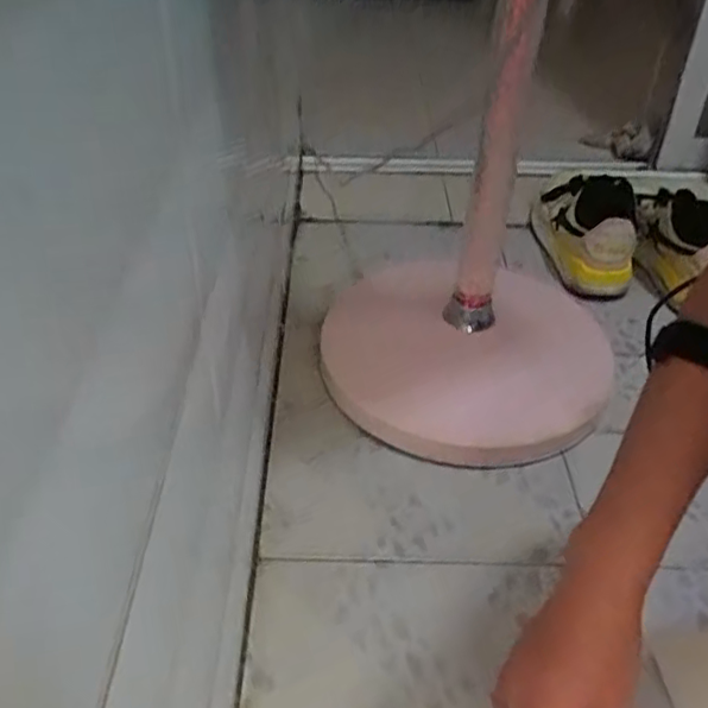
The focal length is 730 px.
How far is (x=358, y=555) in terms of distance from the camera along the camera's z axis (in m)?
0.660

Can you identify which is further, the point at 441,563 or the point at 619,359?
the point at 619,359

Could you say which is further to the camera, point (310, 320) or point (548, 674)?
point (310, 320)

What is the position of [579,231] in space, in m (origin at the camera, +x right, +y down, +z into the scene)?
(0.312, -0.170, 1.006)

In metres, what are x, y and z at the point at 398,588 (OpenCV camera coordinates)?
(0.039, 0.204, 0.630)

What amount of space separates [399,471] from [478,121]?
349 mm

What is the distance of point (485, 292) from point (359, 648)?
406 mm

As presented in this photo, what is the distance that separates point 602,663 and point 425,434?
35.2cm

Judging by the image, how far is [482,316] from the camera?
82.3cm

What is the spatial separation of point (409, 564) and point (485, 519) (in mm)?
93

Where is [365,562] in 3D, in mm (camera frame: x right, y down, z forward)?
(10, 188, 653)

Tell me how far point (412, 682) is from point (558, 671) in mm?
200

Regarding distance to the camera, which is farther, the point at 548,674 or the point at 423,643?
the point at 423,643

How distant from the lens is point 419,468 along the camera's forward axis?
2.419 ft

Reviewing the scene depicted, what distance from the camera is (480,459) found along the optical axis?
740 millimetres

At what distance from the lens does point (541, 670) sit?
40.8cm

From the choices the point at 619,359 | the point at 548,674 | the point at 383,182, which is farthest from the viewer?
the point at 383,182

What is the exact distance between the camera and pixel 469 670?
58.2 centimetres

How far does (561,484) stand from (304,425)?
0.909 ft

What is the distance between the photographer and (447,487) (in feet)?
2.362

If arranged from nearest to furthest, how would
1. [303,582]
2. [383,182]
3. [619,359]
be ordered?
1. [303,582]
2. [619,359]
3. [383,182]

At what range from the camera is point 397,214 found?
4.319 feet

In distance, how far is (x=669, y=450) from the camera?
42.1 cm
